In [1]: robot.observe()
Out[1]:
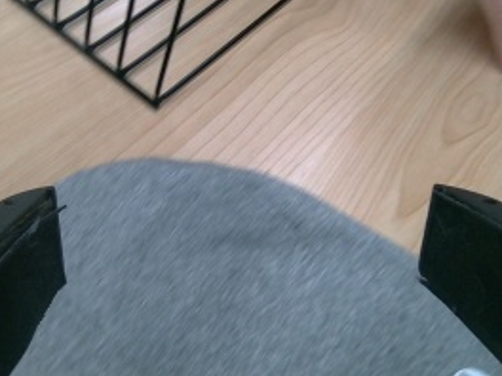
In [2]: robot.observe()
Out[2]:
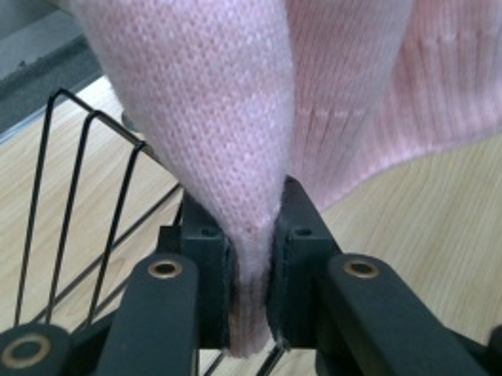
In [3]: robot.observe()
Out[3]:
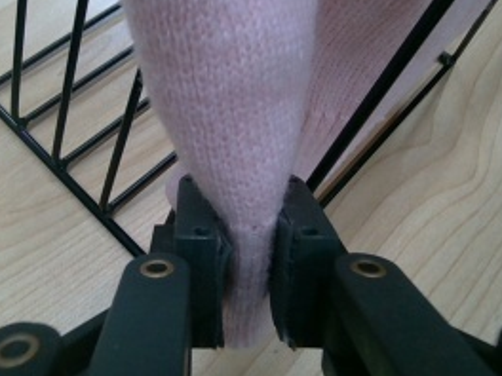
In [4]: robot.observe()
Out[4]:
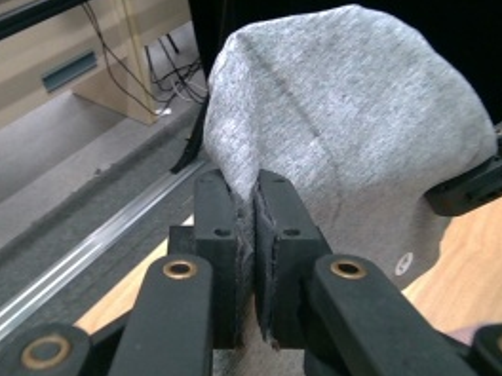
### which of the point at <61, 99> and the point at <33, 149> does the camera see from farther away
I think the point at <61, 99>.

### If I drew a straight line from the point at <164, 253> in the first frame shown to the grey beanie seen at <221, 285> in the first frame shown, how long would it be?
That's roughly 3.0 centimetres.

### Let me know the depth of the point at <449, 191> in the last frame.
It's about 22.9 centimetres away.

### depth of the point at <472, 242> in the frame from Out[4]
46.8 centimetres or so.

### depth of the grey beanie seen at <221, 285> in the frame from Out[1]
About 18.6 centimetres from the camera.

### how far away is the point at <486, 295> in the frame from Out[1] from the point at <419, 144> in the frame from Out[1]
They're about 16.7 centimetres apart.

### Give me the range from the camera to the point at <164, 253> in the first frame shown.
It's about 18.9 centimetres away.

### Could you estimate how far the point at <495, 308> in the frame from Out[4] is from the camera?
Roughly 41.1 centimetres.

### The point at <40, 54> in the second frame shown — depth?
136.1 centimetres from the camera.

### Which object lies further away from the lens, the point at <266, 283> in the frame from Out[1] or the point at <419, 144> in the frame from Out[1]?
That would be the point at <419, 144> in the frame from Out[1].

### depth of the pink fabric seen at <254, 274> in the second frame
Somewhere near 9.1 centimetres.

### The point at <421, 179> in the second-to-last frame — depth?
It's 19.8 centimetres away.

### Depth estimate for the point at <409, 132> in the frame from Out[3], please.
Approximately 21.0 centimetres.

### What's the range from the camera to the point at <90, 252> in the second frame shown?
Approximately 33.3 centimetres.

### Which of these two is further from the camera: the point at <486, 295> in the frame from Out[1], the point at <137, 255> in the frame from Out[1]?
The point at <137, 255> in the frame from Out[1].

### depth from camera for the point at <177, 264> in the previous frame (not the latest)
7.2 centimetres or so.

